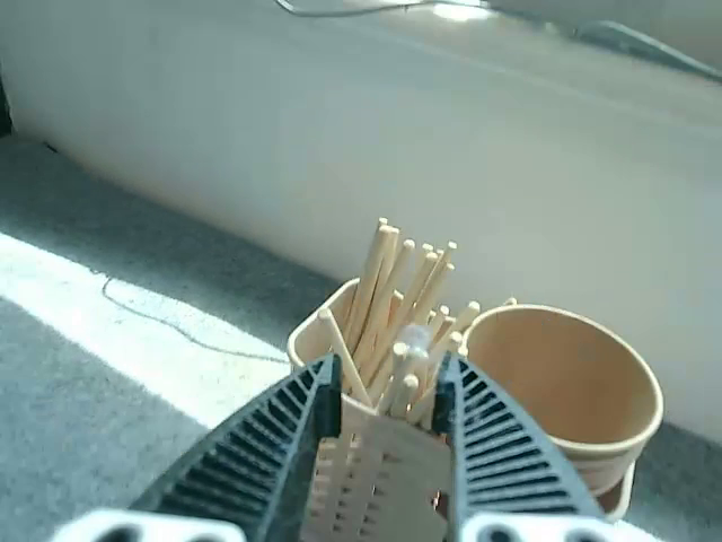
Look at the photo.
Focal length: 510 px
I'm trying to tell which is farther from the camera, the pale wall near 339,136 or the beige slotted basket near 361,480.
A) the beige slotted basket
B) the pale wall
B

